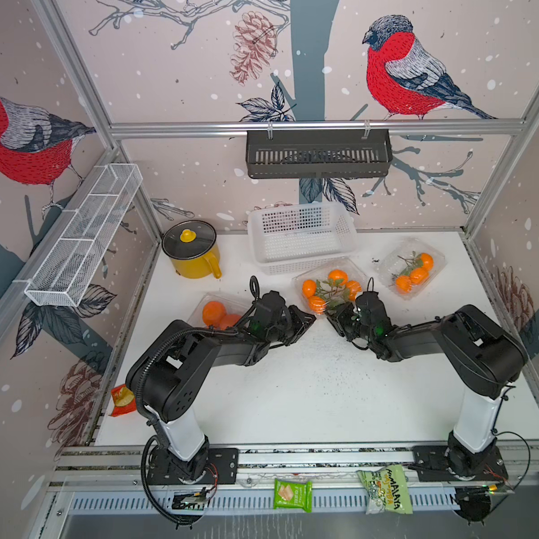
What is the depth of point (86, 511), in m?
0.699
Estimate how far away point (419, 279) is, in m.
0.998
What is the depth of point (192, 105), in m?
0.920
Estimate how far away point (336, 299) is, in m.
1.020
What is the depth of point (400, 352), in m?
0.704
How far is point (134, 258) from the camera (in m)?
1.174
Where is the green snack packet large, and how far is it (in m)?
(388, 490), 0.706 m
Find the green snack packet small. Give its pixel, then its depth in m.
(286, 494), 0.699 m
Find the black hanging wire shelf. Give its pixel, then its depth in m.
(269, 156), 0.956 m
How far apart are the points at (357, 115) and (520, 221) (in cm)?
58.1
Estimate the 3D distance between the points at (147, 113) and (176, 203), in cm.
32.7
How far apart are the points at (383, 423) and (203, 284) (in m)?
0.681
